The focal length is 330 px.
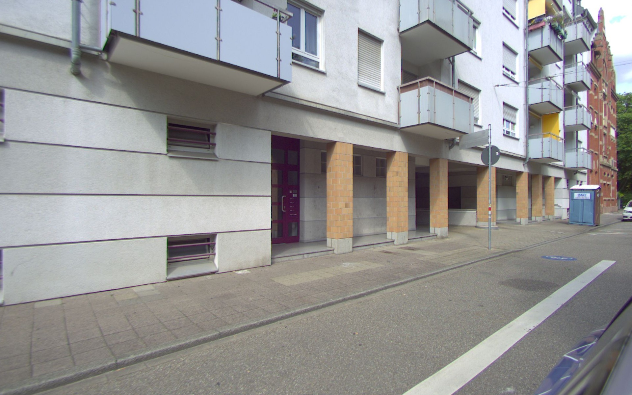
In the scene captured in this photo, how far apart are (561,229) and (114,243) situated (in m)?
18.1

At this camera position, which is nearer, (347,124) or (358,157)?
(347,124)

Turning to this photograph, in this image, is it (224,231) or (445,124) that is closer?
(224,231)

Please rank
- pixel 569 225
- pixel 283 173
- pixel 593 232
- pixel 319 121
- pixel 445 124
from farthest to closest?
pixel 569 225 > pixel 593 232 > pixel 445 124 > pixel 283 173 > pixel 319 121

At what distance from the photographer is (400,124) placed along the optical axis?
9.93 meters

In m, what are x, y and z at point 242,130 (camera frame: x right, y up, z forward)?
(-1.41, 1.25, 6.64)

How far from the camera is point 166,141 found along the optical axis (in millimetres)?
5789

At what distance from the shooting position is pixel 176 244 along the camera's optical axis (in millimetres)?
6047

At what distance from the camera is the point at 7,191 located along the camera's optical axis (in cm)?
438

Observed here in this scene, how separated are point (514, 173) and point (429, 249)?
14579 millimetres

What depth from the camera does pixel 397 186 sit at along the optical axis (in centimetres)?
1006

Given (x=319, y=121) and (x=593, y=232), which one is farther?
(x=593, y=232)

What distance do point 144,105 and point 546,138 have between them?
19.0 meters

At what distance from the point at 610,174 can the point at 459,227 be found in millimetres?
29118

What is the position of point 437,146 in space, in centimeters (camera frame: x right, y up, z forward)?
(447, 161, 1160)

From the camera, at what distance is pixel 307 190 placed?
9452 mm

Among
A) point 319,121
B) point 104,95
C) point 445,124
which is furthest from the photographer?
point 445,124

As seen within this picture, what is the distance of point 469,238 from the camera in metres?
11.6

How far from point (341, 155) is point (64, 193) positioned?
5812 millimetres

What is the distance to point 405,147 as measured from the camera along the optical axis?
10288mm

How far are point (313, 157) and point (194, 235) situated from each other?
181 inches

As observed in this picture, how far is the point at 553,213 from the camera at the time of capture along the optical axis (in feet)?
68.5

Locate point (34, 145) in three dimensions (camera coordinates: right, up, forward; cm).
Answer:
(-389, 64, 457)
